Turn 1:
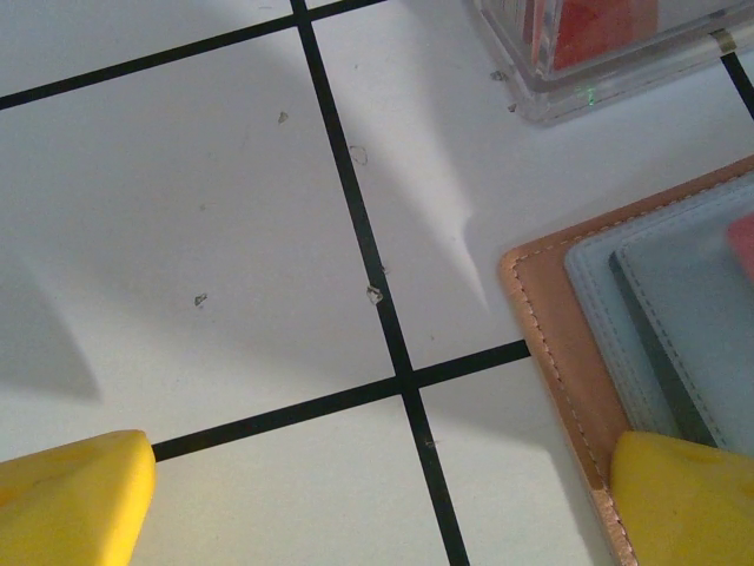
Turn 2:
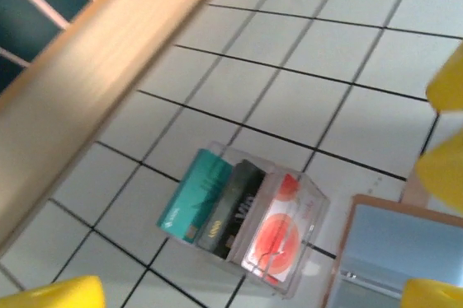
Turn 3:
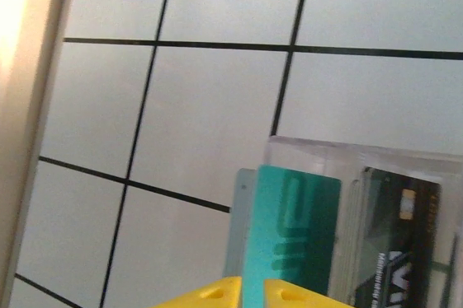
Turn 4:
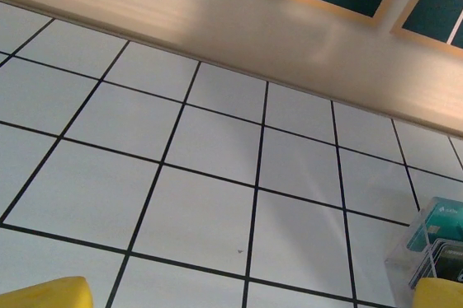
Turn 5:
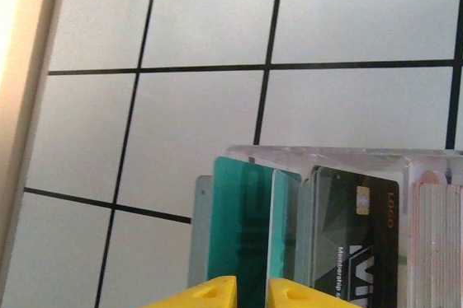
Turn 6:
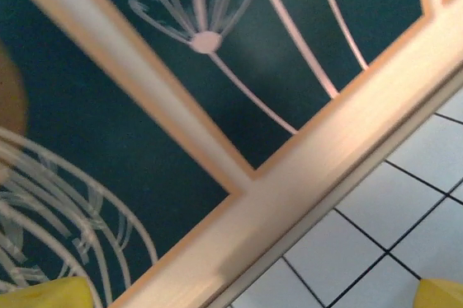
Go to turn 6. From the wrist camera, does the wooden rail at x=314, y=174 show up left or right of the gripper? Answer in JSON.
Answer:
{"result": "right"}
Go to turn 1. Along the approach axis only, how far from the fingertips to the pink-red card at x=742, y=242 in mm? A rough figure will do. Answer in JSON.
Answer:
{"result_mm": 22}
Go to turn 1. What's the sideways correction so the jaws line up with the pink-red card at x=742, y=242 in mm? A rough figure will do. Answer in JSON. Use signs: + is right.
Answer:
{"right_mm": 75}
